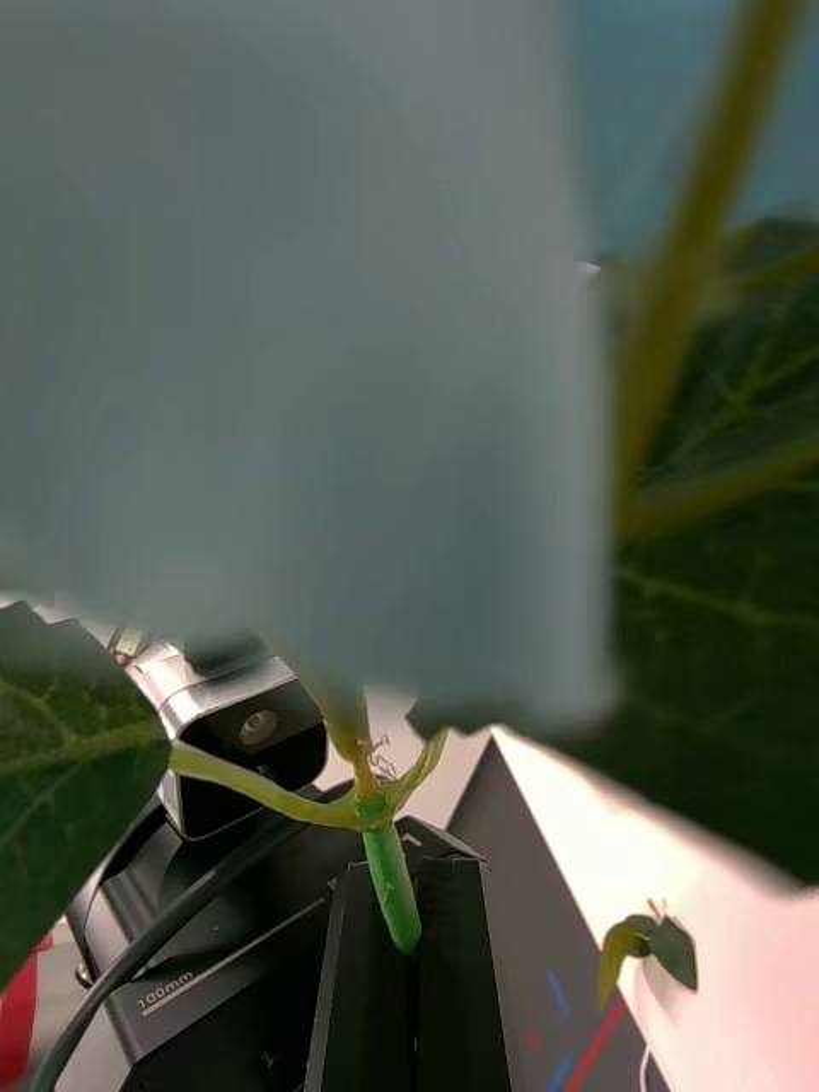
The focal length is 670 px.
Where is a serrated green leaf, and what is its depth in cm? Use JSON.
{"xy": [673, 946], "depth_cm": 53.7}
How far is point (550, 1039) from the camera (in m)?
1.74
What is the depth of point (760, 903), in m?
0.48
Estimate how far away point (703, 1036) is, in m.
0.49
